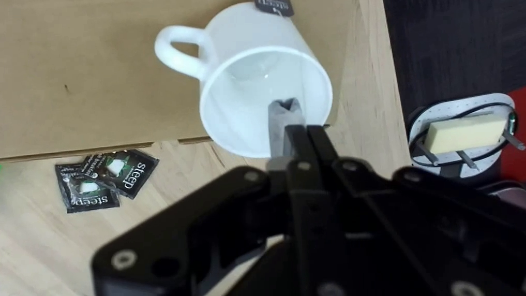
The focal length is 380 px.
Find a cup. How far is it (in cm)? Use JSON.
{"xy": [255, 66], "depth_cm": 28.5}
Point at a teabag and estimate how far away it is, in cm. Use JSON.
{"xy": [85, 197], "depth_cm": 47.0}
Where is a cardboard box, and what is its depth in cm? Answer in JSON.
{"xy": [41, 3], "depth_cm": 26.3}
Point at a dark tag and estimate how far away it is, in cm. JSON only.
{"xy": [273, 3], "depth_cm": 26.3}
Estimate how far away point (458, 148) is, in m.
1.671
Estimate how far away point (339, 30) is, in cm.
30.2
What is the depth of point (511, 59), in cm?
152.1
